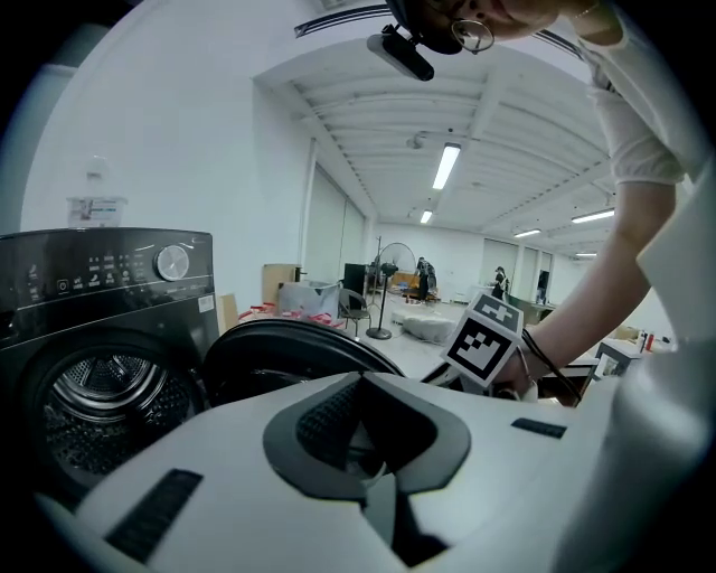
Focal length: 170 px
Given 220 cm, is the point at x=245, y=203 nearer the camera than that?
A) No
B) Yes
B
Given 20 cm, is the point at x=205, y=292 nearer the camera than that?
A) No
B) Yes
A
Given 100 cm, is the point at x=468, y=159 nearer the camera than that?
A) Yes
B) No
B
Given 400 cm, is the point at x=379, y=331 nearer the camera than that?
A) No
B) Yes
B
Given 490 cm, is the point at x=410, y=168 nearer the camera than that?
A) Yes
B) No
A
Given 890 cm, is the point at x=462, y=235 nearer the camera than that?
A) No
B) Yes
B
